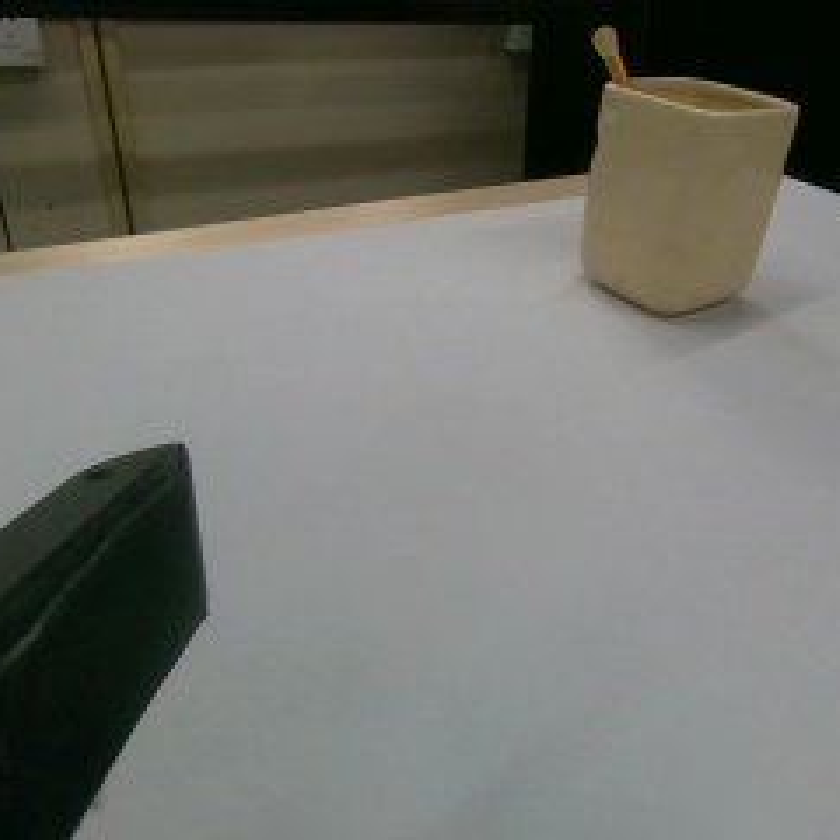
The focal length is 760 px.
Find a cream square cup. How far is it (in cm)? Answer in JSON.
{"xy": [694, 134], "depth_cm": 36.4}
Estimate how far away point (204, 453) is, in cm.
28.6
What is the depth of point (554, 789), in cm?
18.6
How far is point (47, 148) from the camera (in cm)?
130.3
